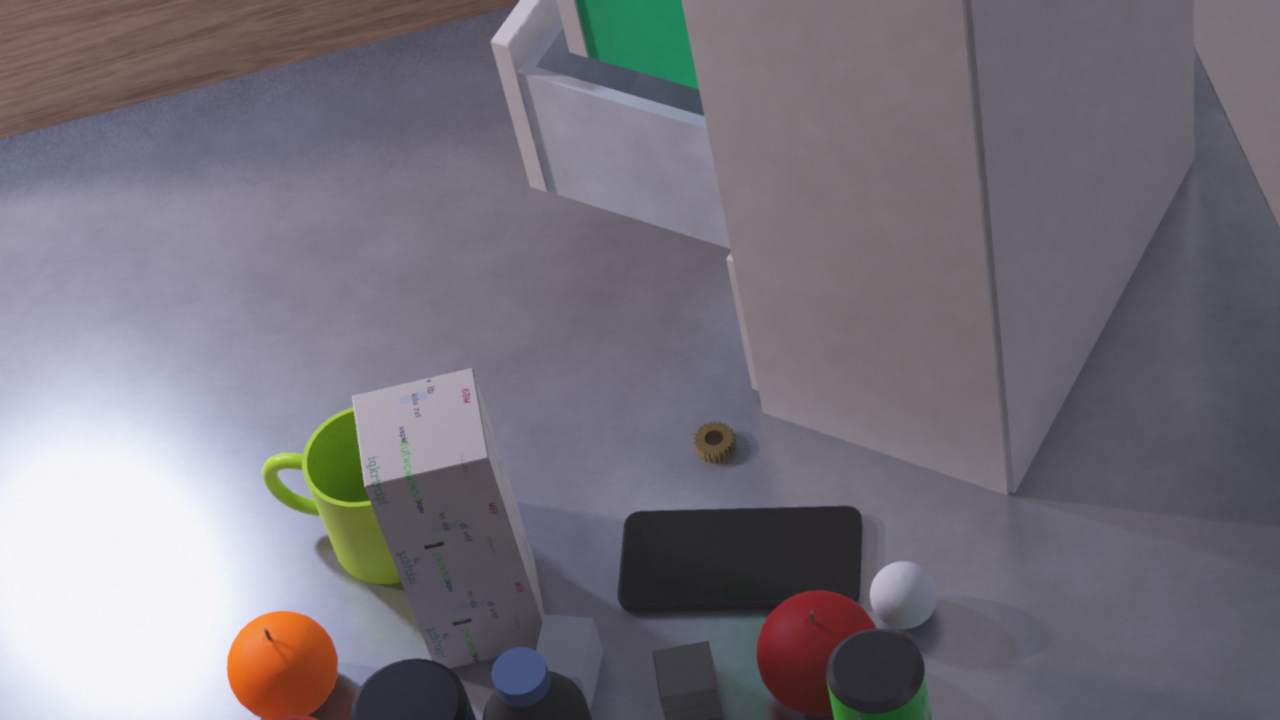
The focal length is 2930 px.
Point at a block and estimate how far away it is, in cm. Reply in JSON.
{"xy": [572, 650], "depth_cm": 172.4}
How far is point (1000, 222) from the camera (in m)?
1.606
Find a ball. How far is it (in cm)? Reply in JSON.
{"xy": [903, 595], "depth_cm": 171.4}
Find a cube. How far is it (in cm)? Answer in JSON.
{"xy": [688, 682], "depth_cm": 170.3}
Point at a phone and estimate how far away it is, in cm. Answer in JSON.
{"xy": [737, 557], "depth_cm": 178.2}
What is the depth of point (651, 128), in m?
1.696
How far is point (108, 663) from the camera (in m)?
1.815
